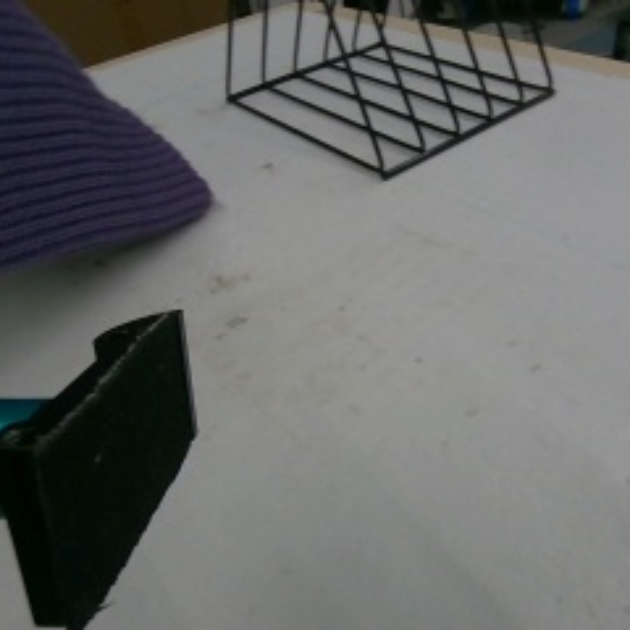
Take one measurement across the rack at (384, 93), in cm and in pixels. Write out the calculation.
Actual size ≈ 25.8 cm
Edges: (227, 89), (552, 89)
Apparent size = 552 − 227 = 325 px
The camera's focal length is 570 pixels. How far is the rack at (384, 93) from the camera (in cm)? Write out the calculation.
Distance from the camera = focal length × actual size / apparent size = 570 × 25.8 / 325 = 45.2 cm
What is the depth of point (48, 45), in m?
0.239
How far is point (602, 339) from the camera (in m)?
0.224
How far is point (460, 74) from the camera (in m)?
0.444
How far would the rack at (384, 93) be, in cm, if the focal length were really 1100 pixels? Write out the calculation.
Distance from the camera = focal length × actual size / apparent size = 1100 × 25.8 / 325 = 87.3 cm
